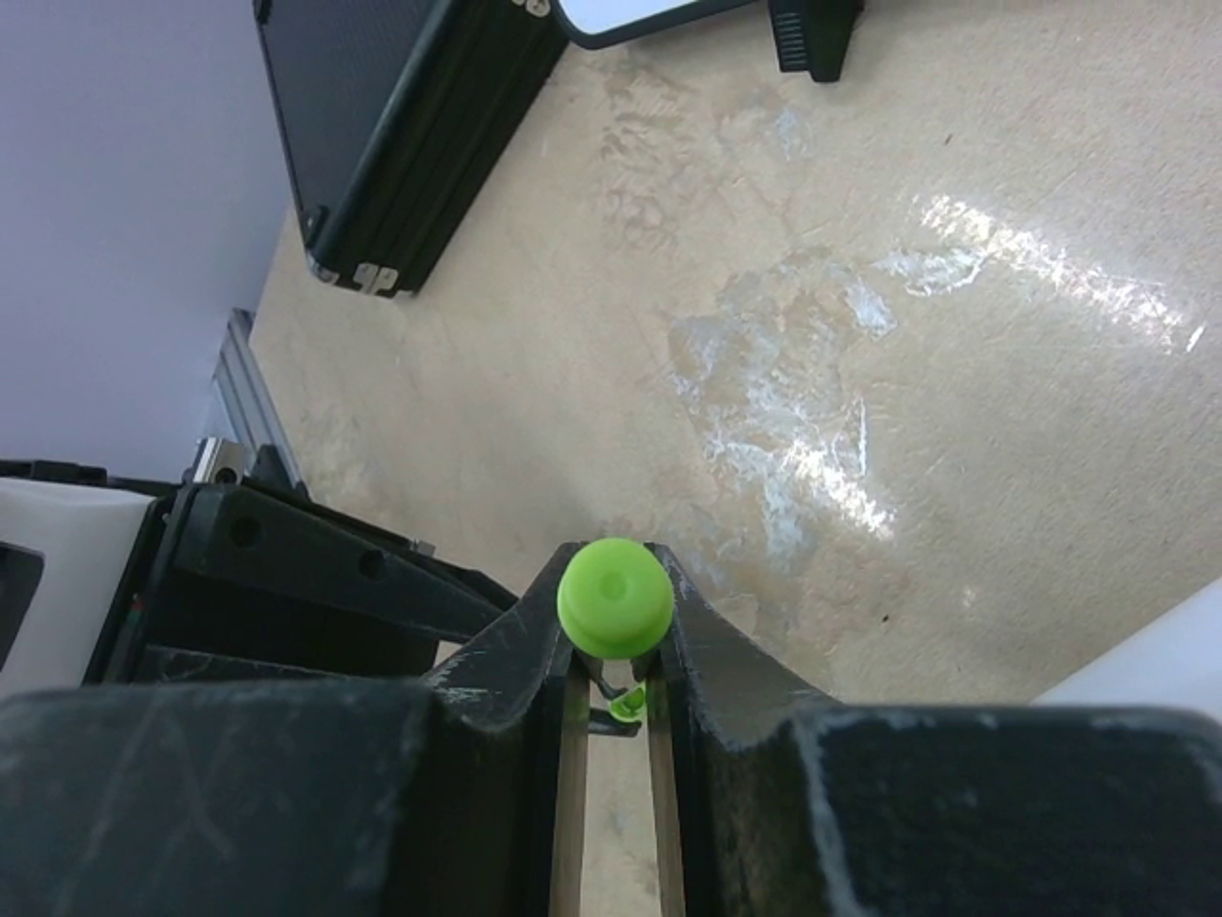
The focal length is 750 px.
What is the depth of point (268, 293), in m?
0.657
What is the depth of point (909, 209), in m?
0.215
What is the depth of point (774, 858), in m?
0.042
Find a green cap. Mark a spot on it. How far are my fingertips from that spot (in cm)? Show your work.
Where the fingertips would meet: pixel (619, 560), depth ≈ 14.9 cm
Green cap: pixel (617, 597), depth ≈ 8.4 cm
Forward = object depth − fingertip depth = 8.4 − 14.9 = -6.5 cm
Right of the fingertips ≈ 0.0 cm
Down from the fingertips ≈ -0.4 cm
Straight-line distance = √(forward² + right² + down²) = √((-6.5)² + 0.0² + (-0.4)²) = 6.5 cm
